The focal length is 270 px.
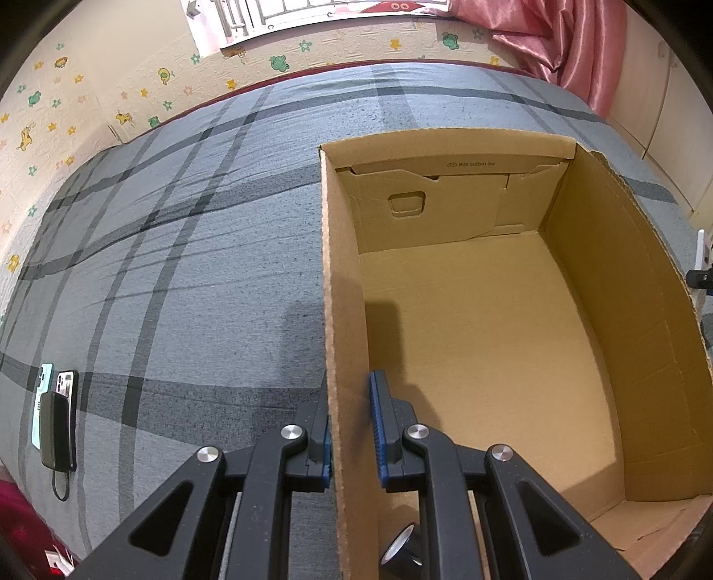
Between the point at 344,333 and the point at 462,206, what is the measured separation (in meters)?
0.167

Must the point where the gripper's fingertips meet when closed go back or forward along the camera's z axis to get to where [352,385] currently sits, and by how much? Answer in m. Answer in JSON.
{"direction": "back", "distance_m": 0.026}

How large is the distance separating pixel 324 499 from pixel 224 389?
0.119m

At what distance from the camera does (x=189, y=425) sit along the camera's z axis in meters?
0.190

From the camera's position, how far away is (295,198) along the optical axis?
307 millimetres

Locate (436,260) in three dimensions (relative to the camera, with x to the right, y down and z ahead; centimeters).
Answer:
(7.5, -4.3, 23.4)

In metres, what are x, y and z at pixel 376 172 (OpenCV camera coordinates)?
(0.018, -0.097, 0.178)

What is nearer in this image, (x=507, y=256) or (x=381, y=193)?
(x=381, y=193)

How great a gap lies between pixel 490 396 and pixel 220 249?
30.7 centimetres

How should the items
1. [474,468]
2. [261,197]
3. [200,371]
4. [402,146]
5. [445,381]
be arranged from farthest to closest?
[261,197] > [200,371] > [445,381] > [402,146] > [474,468]

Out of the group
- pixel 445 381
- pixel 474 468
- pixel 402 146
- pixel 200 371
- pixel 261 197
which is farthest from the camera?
pixel 261 197

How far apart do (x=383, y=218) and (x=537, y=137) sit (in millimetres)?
148

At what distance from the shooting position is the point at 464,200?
20.1 centimetres

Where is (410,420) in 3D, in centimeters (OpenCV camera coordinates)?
(2.0, 3.8, 8.6)

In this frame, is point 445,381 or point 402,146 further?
point 445,381

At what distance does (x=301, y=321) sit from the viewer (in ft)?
0.740

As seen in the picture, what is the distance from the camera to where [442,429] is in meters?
0.170

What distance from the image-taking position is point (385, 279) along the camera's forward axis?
23.2cm

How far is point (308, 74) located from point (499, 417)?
0.881 m

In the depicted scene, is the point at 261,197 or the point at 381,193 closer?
the point at 381,193

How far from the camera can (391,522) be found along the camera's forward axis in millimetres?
142

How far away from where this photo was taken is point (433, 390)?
7.24 inches

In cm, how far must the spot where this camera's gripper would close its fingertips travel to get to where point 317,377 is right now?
7.6

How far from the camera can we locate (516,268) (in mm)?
217

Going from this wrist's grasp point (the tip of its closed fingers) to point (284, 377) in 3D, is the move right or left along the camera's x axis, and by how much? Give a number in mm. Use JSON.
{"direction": "left", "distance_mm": 52}

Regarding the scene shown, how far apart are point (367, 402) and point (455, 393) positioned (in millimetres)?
92

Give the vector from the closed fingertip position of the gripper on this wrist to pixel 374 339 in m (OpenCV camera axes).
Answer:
(0.018, -0.011, 0.077)
